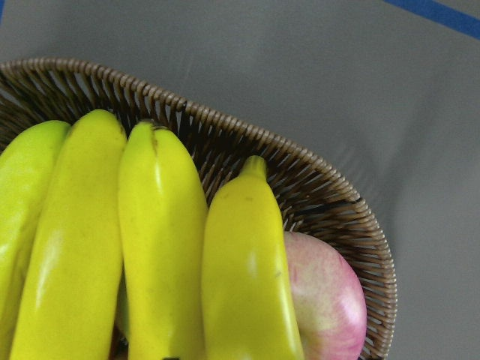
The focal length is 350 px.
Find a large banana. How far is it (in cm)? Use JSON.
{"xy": [69, 299], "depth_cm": 14.2}
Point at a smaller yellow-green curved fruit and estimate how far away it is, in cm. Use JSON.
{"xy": [247, 304], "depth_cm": 12.5}
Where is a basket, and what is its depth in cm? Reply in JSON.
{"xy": [42, 89], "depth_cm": 20.0}
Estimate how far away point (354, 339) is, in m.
0.167
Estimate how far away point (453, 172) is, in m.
0.224
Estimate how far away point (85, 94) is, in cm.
20.6
